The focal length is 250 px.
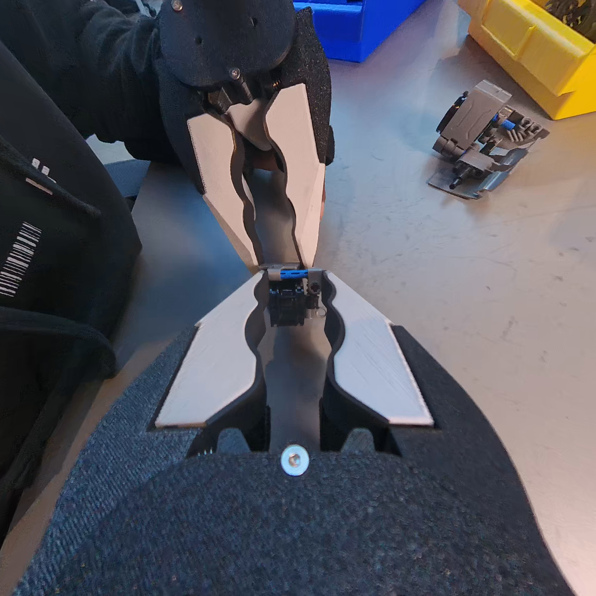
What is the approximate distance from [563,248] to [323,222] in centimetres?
16.8

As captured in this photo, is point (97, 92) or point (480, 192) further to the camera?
point (97, 92)

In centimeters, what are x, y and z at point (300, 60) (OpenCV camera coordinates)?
(0.1, -12.4, 13.1)

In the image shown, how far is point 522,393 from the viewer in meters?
0.139

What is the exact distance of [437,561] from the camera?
0.039 m

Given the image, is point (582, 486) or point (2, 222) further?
point (2, 222)

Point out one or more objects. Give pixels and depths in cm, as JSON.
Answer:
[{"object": "blue pin", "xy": [293, 274], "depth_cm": 14.2}, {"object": "grey table", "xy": [451, 290], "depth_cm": 17.1}, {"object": "blue bin", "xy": [354, 25], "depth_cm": 27.6}, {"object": "partly built grey vehicle", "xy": [483, 155], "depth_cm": 20.0}, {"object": "yellow bin", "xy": [532, 55], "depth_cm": 20.9}]

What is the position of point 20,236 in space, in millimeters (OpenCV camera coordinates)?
(-170, -38, 153)

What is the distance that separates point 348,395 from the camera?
0.225 feet

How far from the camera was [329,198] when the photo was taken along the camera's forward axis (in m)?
0.226

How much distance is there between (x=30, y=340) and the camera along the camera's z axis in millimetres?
151

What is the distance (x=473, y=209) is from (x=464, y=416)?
0.626ft

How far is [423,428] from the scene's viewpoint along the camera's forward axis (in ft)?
0.203

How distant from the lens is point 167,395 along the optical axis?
68 millimetres

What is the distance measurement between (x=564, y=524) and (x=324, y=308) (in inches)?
6.09

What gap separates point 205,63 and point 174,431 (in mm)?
173

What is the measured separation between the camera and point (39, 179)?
6.41 inches

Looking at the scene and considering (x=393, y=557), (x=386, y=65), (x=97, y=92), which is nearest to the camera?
(x=393, y=557)
